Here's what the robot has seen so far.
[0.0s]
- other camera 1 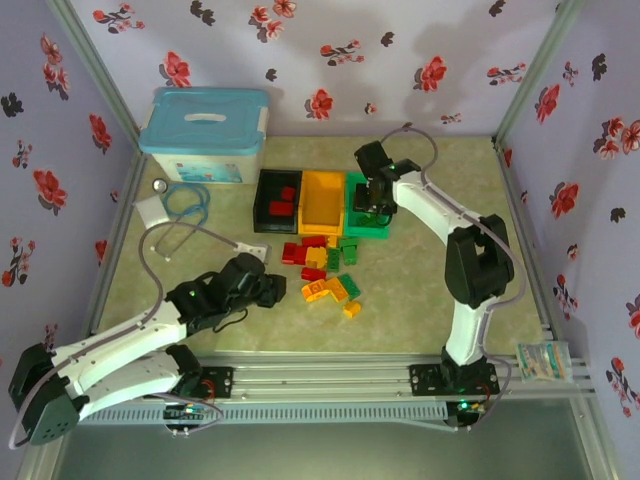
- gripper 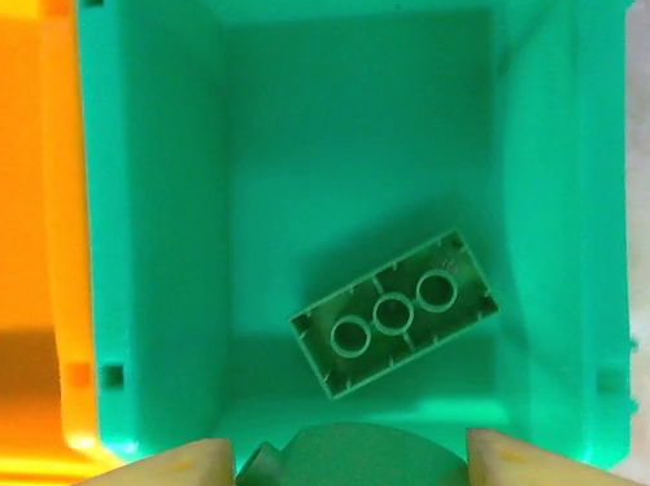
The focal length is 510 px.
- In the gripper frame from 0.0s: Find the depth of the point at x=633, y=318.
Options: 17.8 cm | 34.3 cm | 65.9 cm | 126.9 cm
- 17.8 cm
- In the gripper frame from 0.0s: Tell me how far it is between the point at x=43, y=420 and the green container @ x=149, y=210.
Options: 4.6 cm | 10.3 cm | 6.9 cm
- 10.3 cm
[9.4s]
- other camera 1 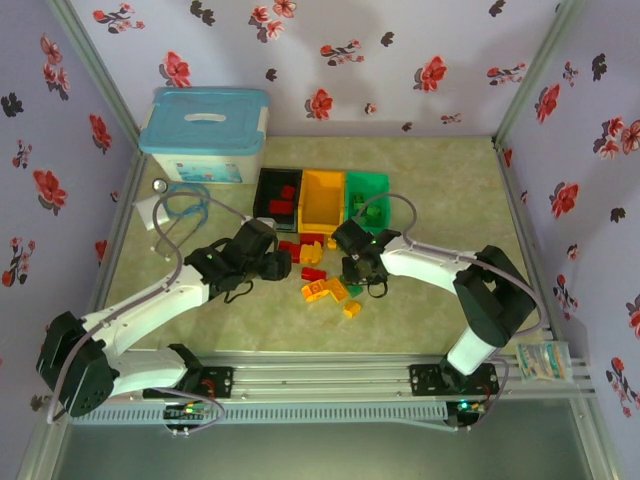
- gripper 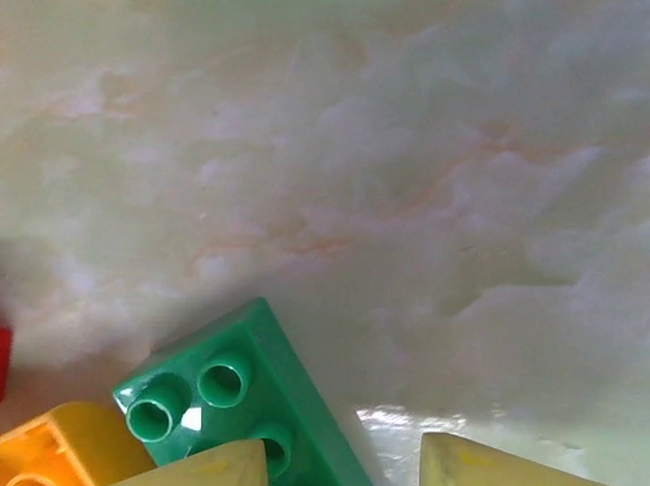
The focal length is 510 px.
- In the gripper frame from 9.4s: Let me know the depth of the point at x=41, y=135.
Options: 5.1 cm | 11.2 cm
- 11.2 cm
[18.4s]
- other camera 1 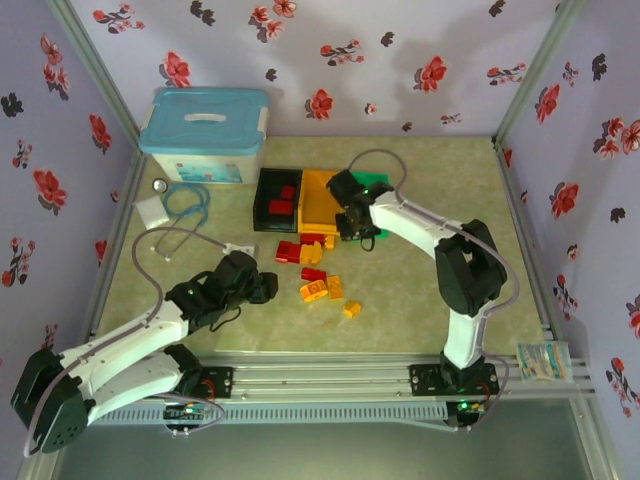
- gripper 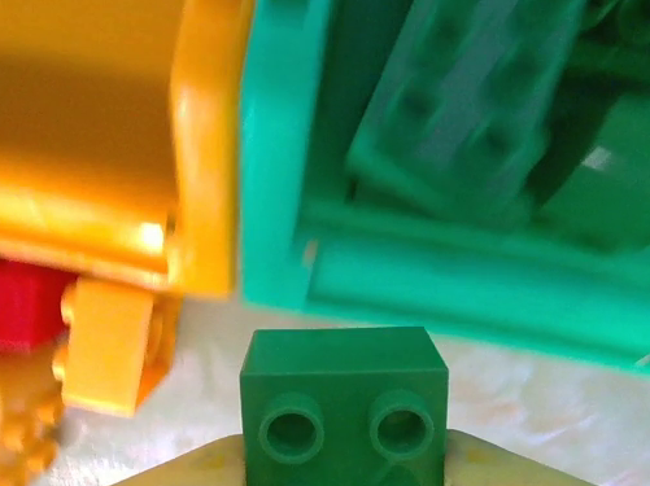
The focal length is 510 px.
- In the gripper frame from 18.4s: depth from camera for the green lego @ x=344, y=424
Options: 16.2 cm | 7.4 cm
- 7.4 cm
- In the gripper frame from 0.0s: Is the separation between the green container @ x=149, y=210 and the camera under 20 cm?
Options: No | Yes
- Yes
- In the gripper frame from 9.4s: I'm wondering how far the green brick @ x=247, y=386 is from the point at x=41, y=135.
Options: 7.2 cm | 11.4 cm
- 7.2 cm
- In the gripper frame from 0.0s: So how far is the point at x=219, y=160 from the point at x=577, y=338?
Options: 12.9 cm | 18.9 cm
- 12.9 cm
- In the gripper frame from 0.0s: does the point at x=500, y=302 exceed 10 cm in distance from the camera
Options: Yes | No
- Yes
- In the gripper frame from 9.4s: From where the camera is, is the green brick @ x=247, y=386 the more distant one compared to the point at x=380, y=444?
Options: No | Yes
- No
